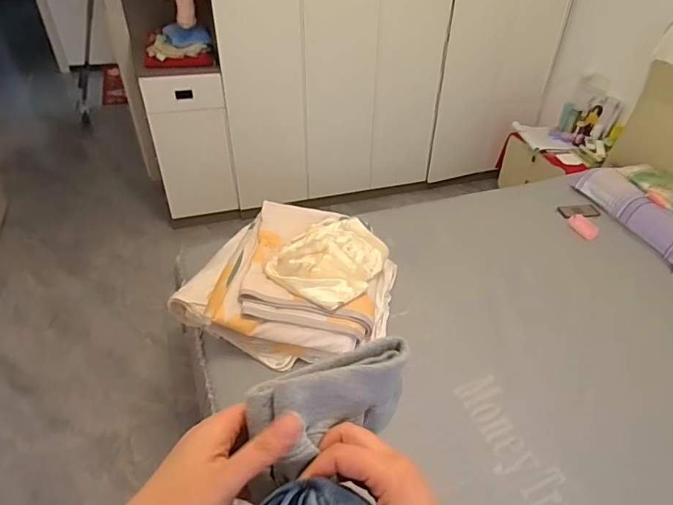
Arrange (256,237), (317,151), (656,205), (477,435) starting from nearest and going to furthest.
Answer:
(477,435) → (256,237) → (656,205) → (317,151)

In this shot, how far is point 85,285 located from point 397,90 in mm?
1668

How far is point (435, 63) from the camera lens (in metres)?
2.35

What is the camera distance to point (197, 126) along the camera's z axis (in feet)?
7.22

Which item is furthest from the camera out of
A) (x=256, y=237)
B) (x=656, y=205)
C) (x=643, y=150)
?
(x=643, y=150)

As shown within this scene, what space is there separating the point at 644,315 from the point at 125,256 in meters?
2.11

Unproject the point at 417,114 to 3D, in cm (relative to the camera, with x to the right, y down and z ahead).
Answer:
(43.1, -71.9, 247.6)

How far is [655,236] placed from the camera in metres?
1.57

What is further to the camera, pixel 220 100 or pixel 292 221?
pixel 220 100

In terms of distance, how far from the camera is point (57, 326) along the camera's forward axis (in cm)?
192.0

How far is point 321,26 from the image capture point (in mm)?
2108

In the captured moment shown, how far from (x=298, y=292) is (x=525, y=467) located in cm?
65.2

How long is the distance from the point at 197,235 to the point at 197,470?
2.18 m

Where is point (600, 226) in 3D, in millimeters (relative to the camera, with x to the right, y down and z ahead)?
(955, -92, 1630)

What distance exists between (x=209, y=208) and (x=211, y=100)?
53.2 centimetres

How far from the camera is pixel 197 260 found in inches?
60.16

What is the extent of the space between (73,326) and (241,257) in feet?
3.30

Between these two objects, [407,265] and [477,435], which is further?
[407,265]

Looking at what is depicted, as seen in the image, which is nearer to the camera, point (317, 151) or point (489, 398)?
point (489, 398)

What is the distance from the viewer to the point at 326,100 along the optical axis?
2.31m

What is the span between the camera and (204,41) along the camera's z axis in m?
2.09

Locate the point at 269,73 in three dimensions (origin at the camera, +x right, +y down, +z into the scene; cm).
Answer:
(-28.8, -78.2, 215.0)

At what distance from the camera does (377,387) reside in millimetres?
399
